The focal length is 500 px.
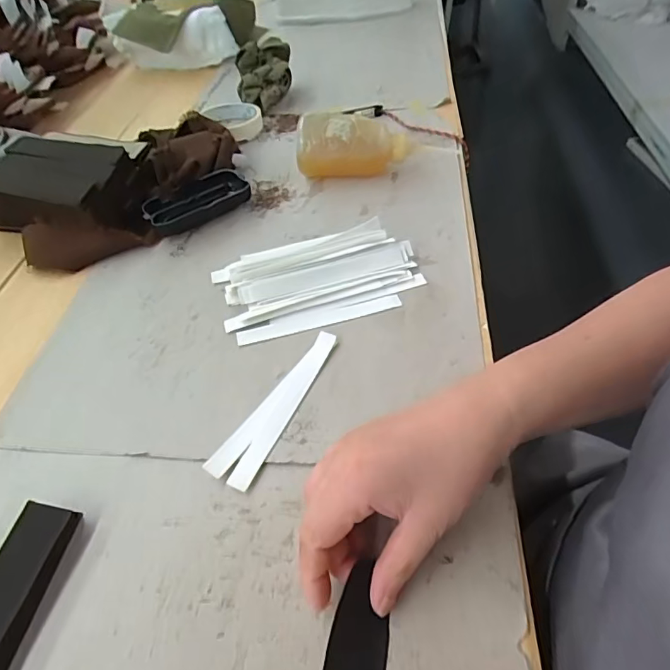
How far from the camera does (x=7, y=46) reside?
73.1 cm

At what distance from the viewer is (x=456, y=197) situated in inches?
20.23

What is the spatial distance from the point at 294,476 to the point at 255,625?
8.9cm

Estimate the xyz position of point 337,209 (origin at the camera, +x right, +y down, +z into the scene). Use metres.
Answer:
(0.003, -0.133, 0.533)

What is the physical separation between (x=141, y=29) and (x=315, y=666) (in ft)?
2.881

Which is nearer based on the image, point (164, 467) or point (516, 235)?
point (164, 467)

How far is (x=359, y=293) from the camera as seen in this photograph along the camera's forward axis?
1.438 feet

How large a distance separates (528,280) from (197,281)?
1734 mm

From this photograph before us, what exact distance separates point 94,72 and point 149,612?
2.790 feet

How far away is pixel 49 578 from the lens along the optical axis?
297 mm

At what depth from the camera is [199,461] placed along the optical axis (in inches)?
13.58

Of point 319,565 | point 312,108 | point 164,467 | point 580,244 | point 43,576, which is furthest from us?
point 580,244

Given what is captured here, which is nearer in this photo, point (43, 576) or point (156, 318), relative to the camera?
point (43, 576)

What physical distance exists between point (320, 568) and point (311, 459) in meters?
0.086

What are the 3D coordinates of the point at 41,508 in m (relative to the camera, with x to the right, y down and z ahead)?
(-0.185, 0.110, 0.318)

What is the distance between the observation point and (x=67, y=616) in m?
0.285

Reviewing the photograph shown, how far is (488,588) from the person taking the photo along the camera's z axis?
277 millimetres

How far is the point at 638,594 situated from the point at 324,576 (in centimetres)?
14.5

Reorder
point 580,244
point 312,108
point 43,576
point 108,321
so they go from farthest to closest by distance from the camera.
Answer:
point 580,244 > point 312,108 > point 108,321 > point 43,576

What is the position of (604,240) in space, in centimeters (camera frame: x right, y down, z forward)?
(103.4, -36.4, 192.7)

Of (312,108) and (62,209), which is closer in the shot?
(62,209)

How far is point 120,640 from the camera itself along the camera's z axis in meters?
0.277

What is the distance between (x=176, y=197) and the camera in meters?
0.547
